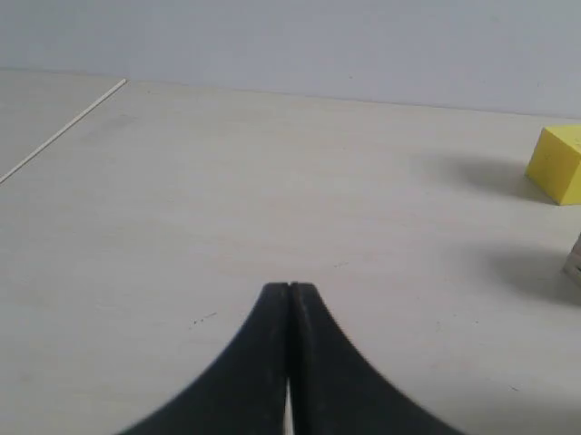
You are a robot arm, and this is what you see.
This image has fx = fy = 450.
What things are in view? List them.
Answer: Tabletop, yellow block, part of a greyish object, dark gripper, pale wall
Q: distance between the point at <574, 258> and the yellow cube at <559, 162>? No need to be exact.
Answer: The distance is about 13 centimetres.
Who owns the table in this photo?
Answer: Can't tell from the photo.
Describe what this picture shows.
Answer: A mostly empty, pale tabletop is seen past a dark gripper, with a yellow block and part of a greyish object at the right edge.
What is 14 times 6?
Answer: 84
